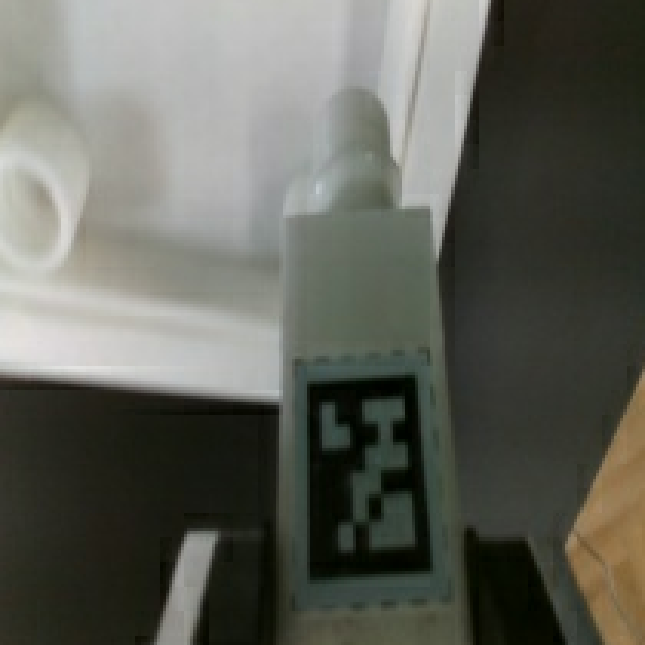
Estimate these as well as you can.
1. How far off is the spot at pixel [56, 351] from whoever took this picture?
About 8.4 inches.
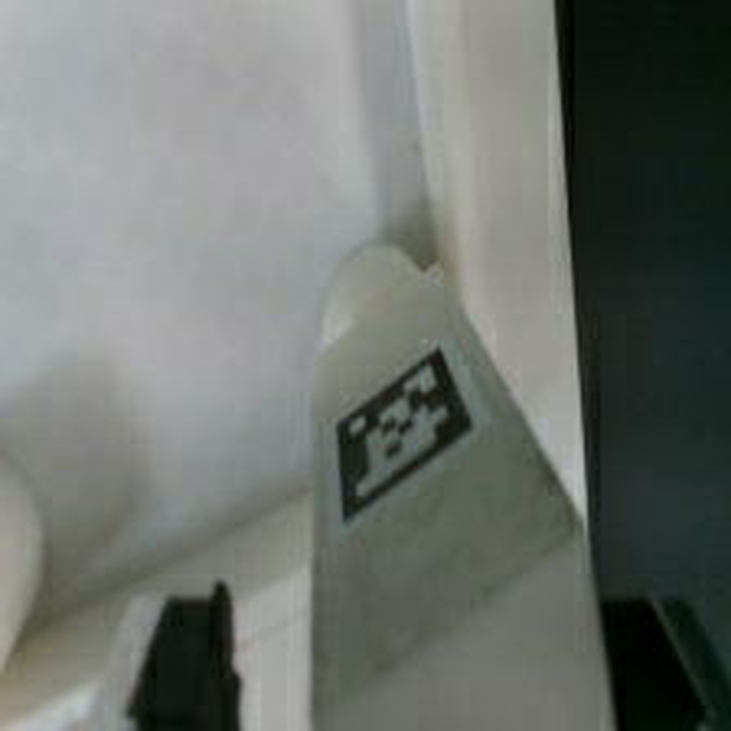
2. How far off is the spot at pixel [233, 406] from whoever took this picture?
About 5.7 inches.
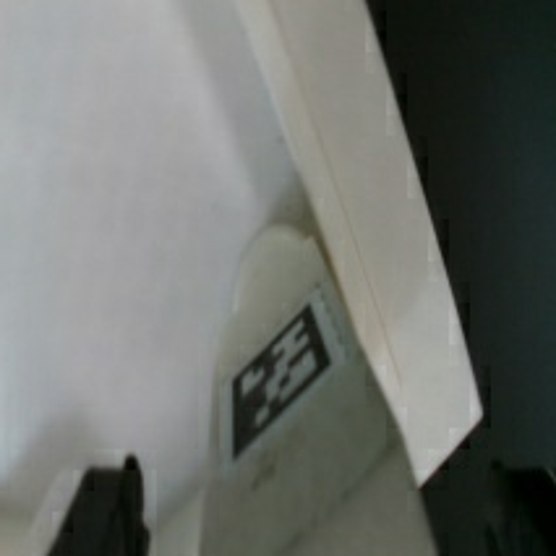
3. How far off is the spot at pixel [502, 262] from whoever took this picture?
About 5.9 inches.
